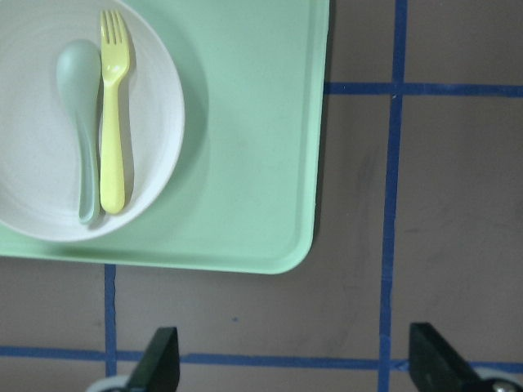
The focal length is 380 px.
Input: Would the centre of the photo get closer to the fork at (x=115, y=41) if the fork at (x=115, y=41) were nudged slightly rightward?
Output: Yes
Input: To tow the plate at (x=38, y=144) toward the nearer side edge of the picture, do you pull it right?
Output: No
